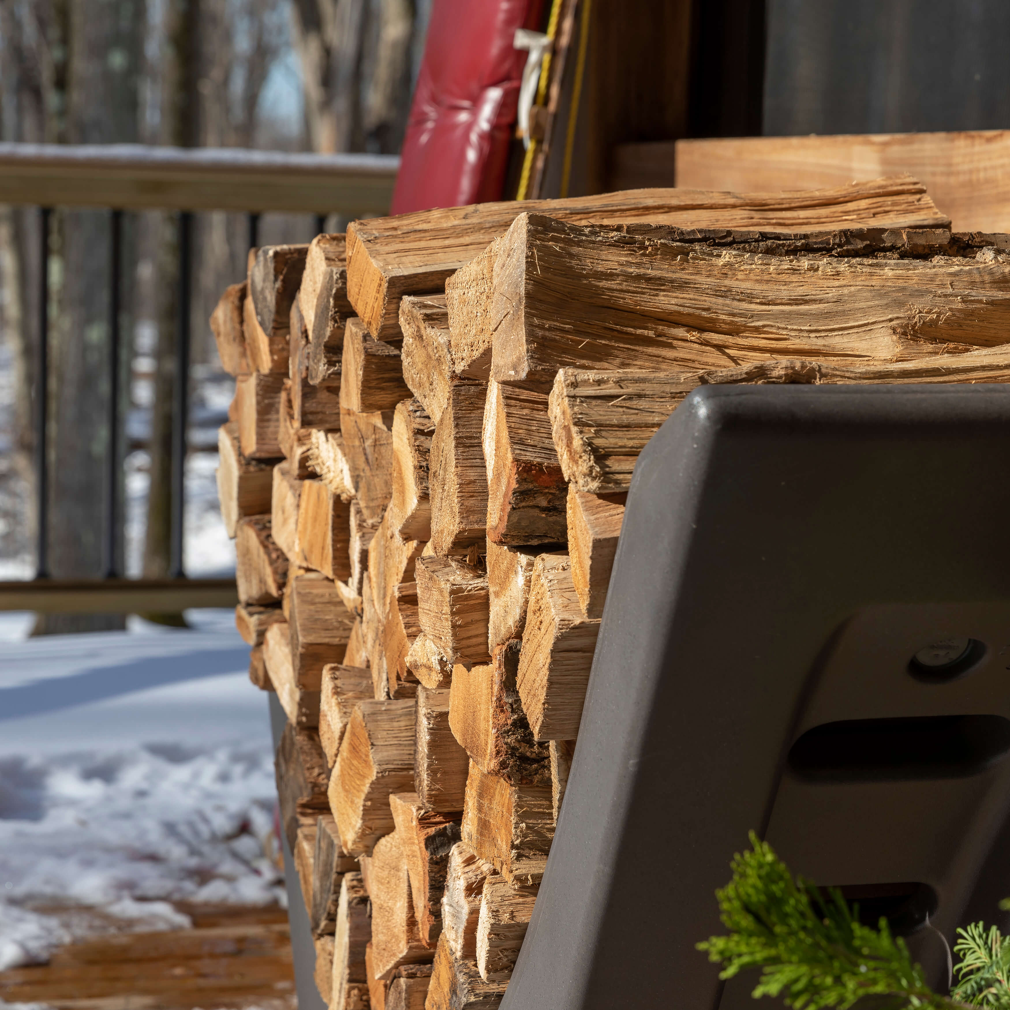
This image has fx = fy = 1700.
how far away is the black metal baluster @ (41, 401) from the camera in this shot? 3.20 m.
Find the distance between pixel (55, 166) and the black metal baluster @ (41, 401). 0.46 m.
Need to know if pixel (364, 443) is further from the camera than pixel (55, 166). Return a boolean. False
